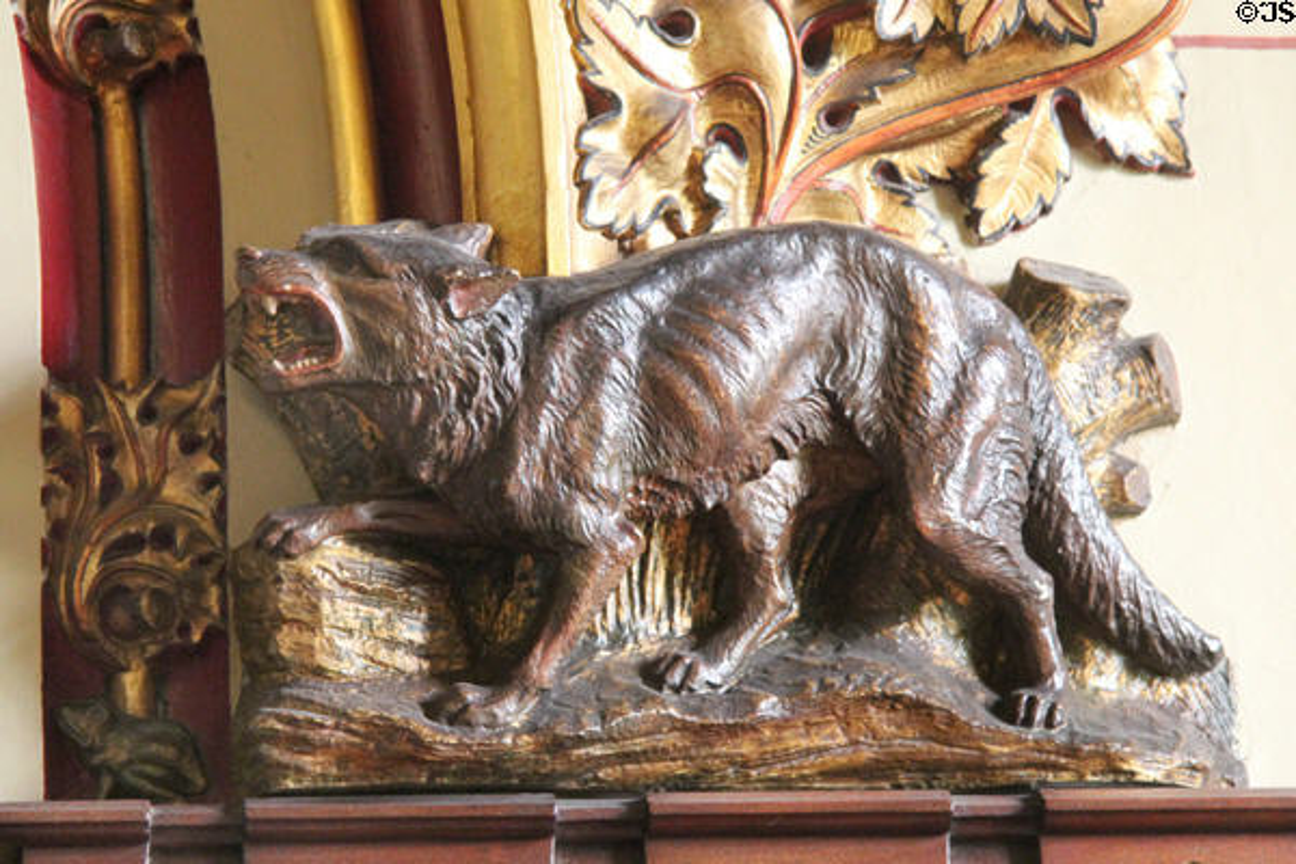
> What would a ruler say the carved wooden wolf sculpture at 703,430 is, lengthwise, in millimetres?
606 mm
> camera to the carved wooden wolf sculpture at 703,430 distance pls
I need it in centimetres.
188.2 cm
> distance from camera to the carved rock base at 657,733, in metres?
1.854 m
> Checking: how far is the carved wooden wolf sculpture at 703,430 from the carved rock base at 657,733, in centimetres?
18.0 cm
